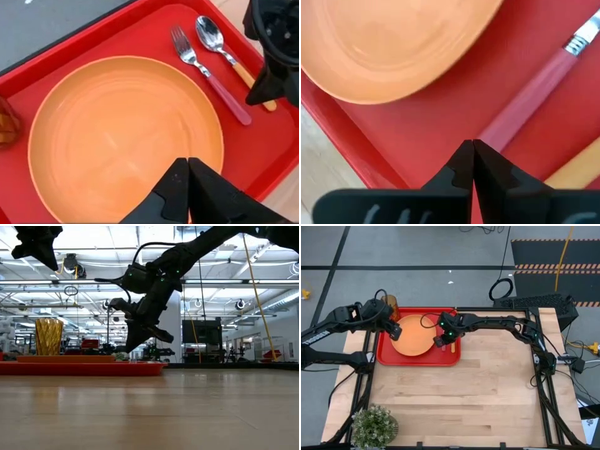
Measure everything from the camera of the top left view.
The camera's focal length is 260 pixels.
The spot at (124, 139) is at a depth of 36 cm.
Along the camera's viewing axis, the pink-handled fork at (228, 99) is 39 cm out.
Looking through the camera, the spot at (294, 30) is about 24 cm away.
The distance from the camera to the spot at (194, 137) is 36 cm.
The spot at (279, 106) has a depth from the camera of 40 cm.
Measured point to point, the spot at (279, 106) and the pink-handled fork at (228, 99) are 9 cm apart.
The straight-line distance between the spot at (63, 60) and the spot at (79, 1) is 125 cm.
